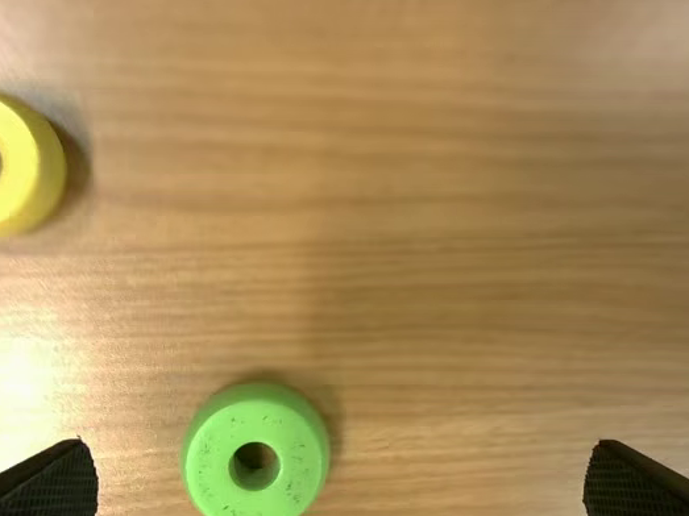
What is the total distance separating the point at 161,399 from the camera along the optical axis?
189mm

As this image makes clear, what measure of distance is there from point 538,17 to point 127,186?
0.173 m

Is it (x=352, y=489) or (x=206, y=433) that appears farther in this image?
(x=352, y=489)

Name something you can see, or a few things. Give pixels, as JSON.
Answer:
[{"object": "light green ring", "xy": [216, 470]}]

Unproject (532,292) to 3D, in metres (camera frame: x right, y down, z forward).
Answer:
(0.077, 0.014, 0.210)

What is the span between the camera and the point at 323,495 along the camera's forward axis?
19.9 cm

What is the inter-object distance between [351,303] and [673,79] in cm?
16.6

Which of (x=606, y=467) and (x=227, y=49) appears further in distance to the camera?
(x=227, y=49)

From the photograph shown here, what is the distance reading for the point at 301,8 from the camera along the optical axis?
195 mm

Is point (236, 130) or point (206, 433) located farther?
point (236, 130)

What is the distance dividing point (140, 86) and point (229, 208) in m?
0.054

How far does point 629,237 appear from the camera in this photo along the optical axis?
0.709ft

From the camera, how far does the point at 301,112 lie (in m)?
0.196

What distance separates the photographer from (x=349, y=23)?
0.649ft

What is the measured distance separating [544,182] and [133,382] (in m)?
0.179

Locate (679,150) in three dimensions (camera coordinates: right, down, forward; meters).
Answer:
(0.142, -0.046, 0.219)

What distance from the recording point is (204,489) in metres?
0.172

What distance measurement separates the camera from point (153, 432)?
0.189 meters
